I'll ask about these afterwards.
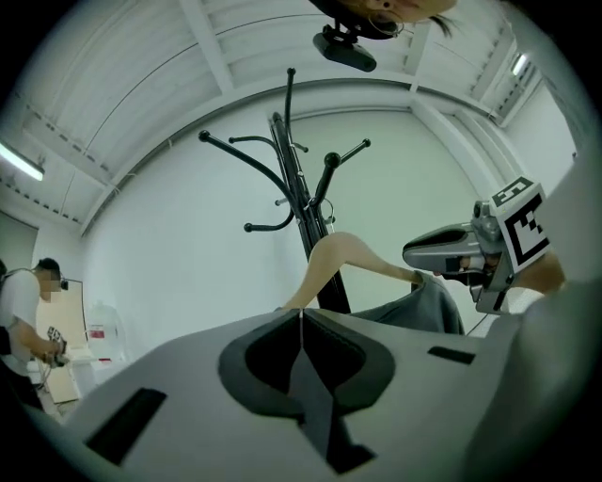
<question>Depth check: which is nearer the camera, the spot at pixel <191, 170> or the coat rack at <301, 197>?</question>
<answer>the coat rack at <301, 197></answer>
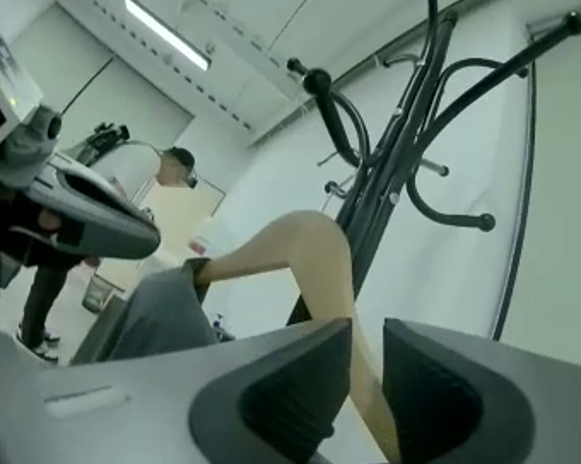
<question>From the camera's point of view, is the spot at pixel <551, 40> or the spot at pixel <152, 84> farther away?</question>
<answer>the spot at pixel <152, 84></answer>
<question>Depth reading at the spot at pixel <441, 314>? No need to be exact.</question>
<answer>roughly 16 inches</answer>
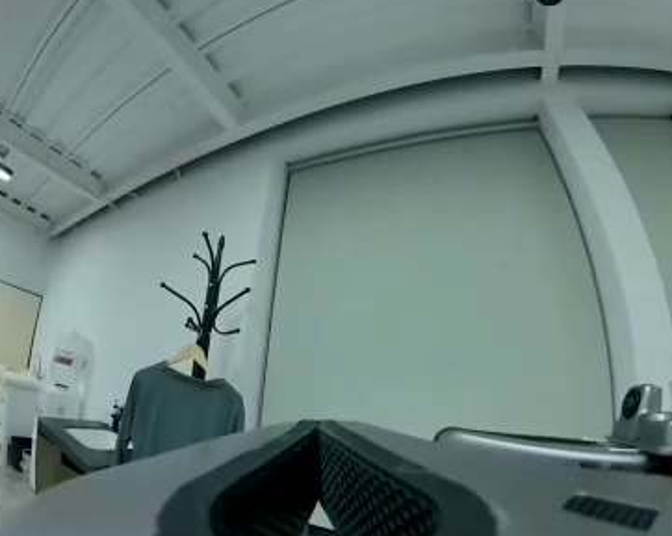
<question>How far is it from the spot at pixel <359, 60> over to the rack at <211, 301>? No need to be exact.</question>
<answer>roughly 63 inches</answer>
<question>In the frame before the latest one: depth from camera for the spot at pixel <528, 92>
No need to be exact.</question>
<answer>roughly 21 inches</answer>
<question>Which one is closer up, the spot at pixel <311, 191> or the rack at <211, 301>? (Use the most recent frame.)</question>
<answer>the rack at <211, 301></answer>
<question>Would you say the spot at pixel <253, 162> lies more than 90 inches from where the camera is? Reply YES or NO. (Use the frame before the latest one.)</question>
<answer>YES</answer>
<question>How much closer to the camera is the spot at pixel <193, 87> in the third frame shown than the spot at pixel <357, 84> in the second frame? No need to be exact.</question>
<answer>10 inches</answer>
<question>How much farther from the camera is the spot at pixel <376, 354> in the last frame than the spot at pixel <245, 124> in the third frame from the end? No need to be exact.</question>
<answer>15 inches</answer>
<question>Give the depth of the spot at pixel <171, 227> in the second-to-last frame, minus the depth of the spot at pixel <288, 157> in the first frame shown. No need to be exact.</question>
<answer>124 inches</answer>
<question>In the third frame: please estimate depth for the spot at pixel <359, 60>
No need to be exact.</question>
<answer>roughly 59 inches</answer>
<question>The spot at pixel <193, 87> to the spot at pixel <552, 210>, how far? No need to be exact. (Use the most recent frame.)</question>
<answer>roughly 82 inches</answer>
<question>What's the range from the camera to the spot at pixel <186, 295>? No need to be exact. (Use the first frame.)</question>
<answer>roughly 22 inches</answer>
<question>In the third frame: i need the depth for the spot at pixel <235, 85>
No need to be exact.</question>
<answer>roughly 65 inches</answer>
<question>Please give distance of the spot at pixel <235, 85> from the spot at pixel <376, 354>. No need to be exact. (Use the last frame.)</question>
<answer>roughly 75 inches</answer>
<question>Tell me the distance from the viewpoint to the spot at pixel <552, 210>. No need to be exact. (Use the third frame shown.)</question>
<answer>roughly 47 inches</answer>
